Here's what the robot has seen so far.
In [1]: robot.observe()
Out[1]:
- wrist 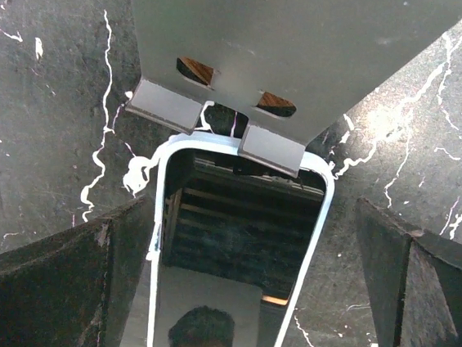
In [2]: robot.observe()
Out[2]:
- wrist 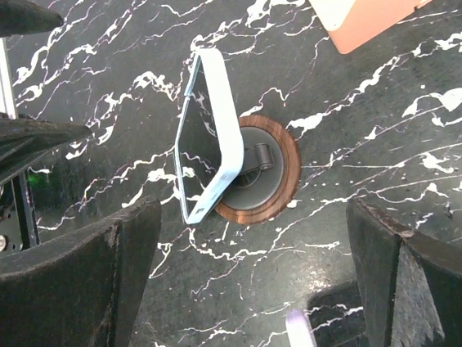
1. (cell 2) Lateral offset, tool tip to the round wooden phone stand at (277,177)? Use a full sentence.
In the left-right direction, the round wooden phone stand at (277,177) is displaced from the claw by 0.014 m to the right.
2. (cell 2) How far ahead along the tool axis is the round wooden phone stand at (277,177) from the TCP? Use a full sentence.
Depth-wise, along the approach, the round wooden phone stand at (277,177) lies in front of the fingers by 0.094 m.
